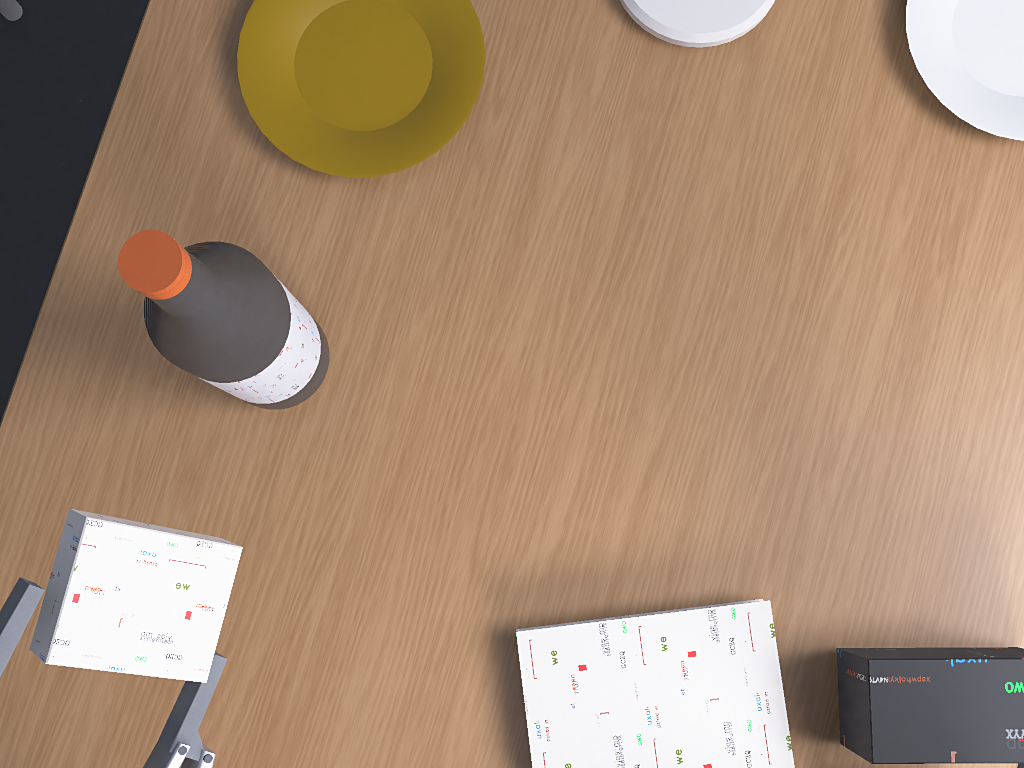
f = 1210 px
**Question:** How far does the camera sit from the plate near (360, 79)? I need it in cm.
**Answer:** Around 88.5cm.

**Question:** Camera distance of the box near (932, 704)? I need it in cm.
**Answer:** Around 75.9cm.

**Question:** If I'm looking through this camera, how far away is pixel (61, 661)? I need it in cm.
**Answer:** Around 56.1cm.

**Question:** Along the camera's depth axis, how much farther is pixel (925, 66) than the bottle near (226, 319)? I need it in cm.
**Answer:** Around 23.1cm.

**Question:** Tell me how far it is between the box near (932, 704) and the plate near (360, 79). I need it in cm.
**Answer:** Around 57.8cm.

**Question:** Say the depth of pixel (933, 257). I need it in cm.
**Answer:** Around 87.2cm.

